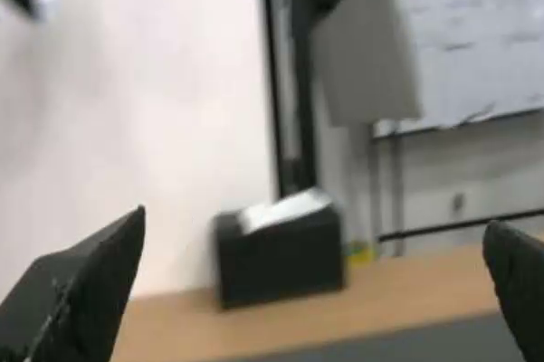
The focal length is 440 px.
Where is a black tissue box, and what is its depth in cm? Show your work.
Location: (286, 260)
Edge pixels: (217, 261), (342, 251)
Apparent size = √((342 − 217)² + (261 − 251)²) = 125 px
True size ≈ 19.6 cm
Depth = focal length × true size ÷ apparent size = 440 × 19.6 ÷ 125 = 69.0 cm
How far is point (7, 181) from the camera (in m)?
0.754
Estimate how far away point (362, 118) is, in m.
1.992
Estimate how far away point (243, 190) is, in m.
0.794
